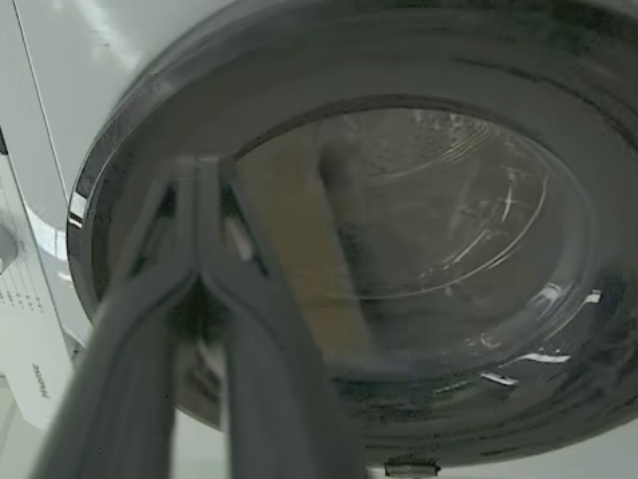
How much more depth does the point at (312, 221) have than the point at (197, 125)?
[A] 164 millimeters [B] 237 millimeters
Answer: A
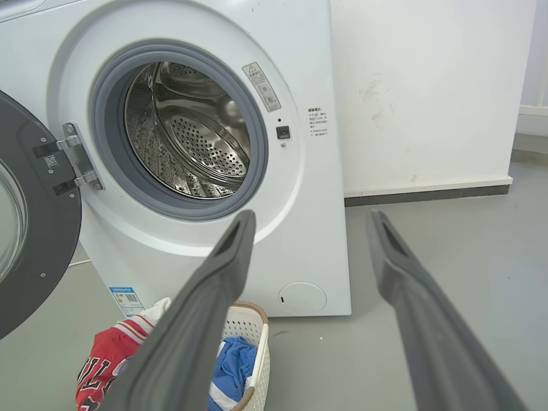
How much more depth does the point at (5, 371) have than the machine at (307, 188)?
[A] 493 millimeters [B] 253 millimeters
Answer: B
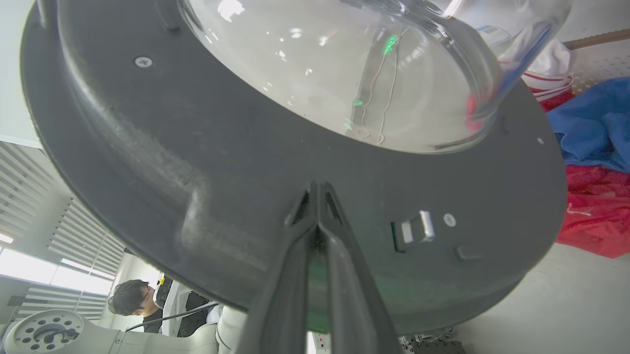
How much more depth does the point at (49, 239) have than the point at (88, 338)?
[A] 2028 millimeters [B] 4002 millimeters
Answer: A
